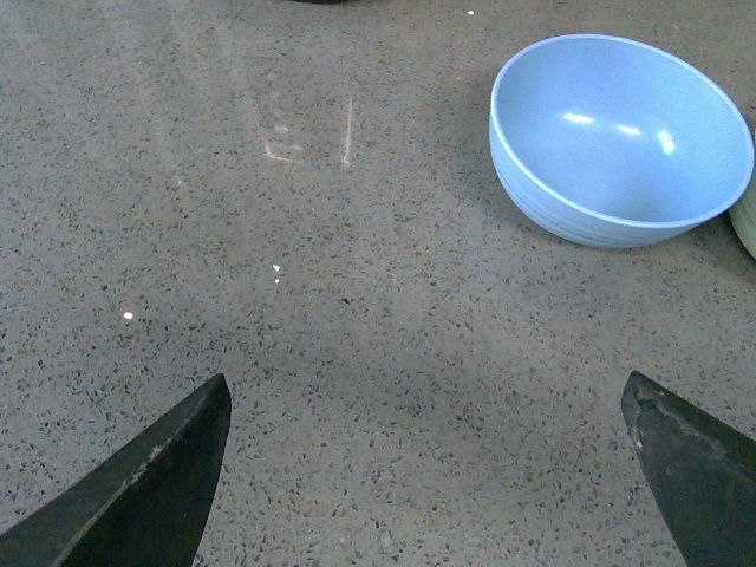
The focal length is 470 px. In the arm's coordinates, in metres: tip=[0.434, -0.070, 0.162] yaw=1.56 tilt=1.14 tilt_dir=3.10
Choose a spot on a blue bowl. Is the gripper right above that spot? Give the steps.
Blue bowl: pixel (620, 148)
Going straight down, the gripper lands at: (378, 503)
Gap right in the image ≈ 0.146 m
Gap up in the image ≈ 0.198 m
Image right, in the arm's axes = (cos(yaw), sin(yaw)) = (cos(1.56), sin(1.56)) = (0.011, 1.000)
Image up, in the arm's axes = (-sin(yaw), cos(yaw)) = (-1.000, 0.011)
Move = gap right * image right + gap up * image up = 0.146 * (0.011, 1.000) + 0.198 * (-1.000, 0.011) = (-0.196, 0.148) m
Target = tip + move = (0.434, -0.070) + (-0.196, 0.148) = (0.238, 0.078) m
Length of the move = sqrt((-0.196)^2 + 0.148^2) = 0.246 m
Lined up (within 0.02 m)? 0.246 >= 0.02, so no
